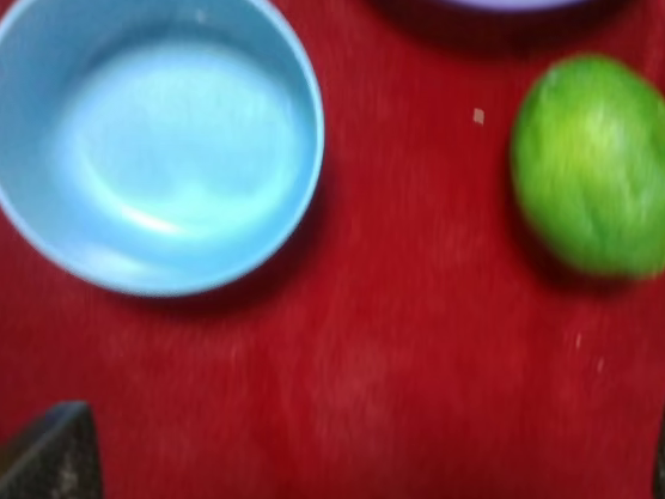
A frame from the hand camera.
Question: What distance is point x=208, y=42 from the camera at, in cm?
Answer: Approximately 29.2 cm

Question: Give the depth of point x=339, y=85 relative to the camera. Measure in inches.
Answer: Approximately 11.7 in

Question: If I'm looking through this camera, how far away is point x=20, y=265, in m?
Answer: Approximately 0.312 m

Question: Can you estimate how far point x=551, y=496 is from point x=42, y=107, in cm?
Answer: Approximately 27.2 cm

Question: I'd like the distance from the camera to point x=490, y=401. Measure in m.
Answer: Approximately 0.324 m

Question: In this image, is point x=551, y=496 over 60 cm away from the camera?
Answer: No

